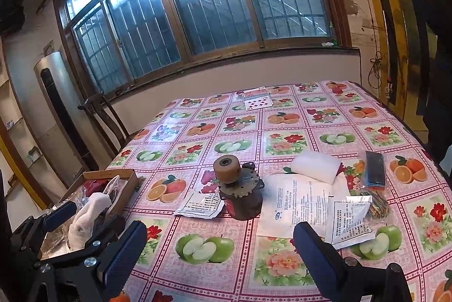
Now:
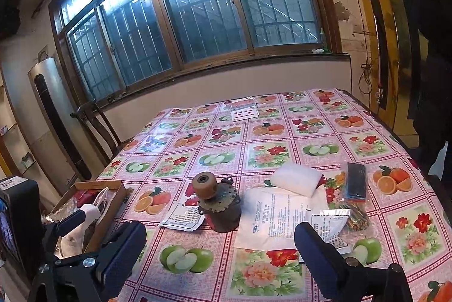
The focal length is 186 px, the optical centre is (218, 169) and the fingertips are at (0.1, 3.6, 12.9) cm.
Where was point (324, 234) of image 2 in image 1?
[347, 221]
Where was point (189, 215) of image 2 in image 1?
[206, 202]
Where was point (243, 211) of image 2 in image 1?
[264, 197]
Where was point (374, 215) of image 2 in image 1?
[393, 203]
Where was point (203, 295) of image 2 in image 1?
[224, 287]
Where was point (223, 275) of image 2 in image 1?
[245, 264]
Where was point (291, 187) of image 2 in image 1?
[311, 174]
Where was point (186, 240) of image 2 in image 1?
[204, 229]
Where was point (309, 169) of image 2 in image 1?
[328, 156]
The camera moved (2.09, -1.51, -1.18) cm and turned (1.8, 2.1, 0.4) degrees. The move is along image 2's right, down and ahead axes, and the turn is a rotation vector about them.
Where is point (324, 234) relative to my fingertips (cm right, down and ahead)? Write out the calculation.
Match in image 1: (347, 221)
Lens distortion: too large to triangulate
Depth by eye ≈ 21.0 cm
Right of the camera ≈ 14.2 cm
Down from the camera ≈ 8.9 cm
From the fingertips = (right, down, depth) − fingertips = (14.2, 8.9, 21.0) − (0.1, 3.6, 12.9) = (14.1, 5.3, 8.1) cm
Between the fingers? no
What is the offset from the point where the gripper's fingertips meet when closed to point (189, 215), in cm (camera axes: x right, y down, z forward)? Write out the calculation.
Match in image 1: (206, 202)
Lens distortion: too large to triangulate
Depth by eye ≈ 31.2 cm
Right of the camera ≈ -5.1 cm
Down from the camera ≈ 8.0 cm
From the fingertips = (right, down, depth) − fingertips = (-5.1, 8.0, 31.2) − (0.1, 3.6, 12.9) = (-5.2, 4.4, 18.3) cm
Between the fingers? no
